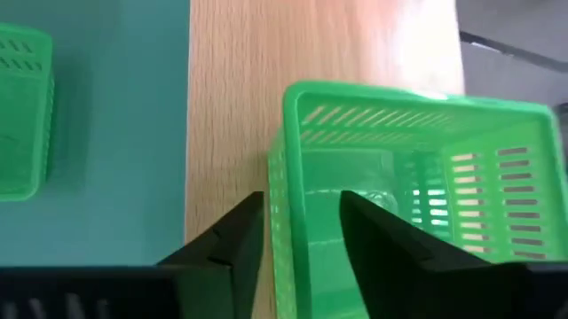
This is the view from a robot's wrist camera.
The gripper should point straight at the green basket at x=27, y=78. How far must it move in each in-plane direction? I need it in mm. Return JSON. Use signs: + is left and down.
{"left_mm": 211, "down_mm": -36}
How far past the fingertips, in the pointing direction, is the green basket at x=27, y=78? I need it in mm. Return JSON.
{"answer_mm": 137}
